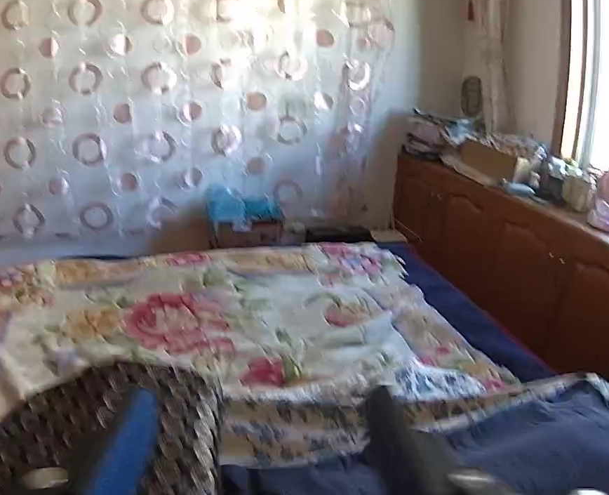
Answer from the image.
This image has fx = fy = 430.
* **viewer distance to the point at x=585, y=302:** 136.0 centimetres
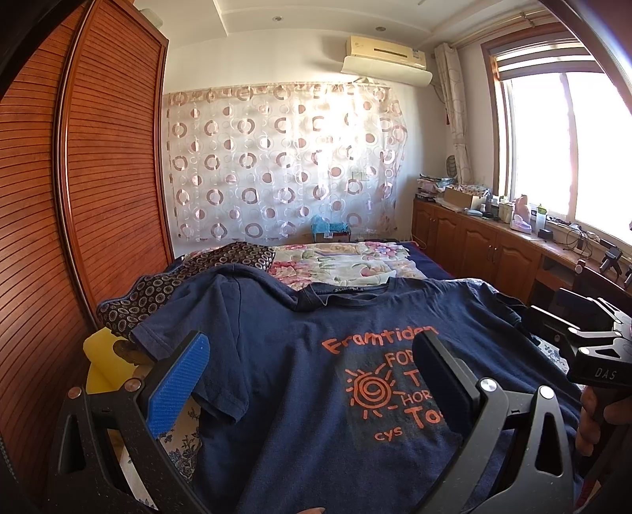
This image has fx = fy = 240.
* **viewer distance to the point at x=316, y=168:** 203.5 centimetres
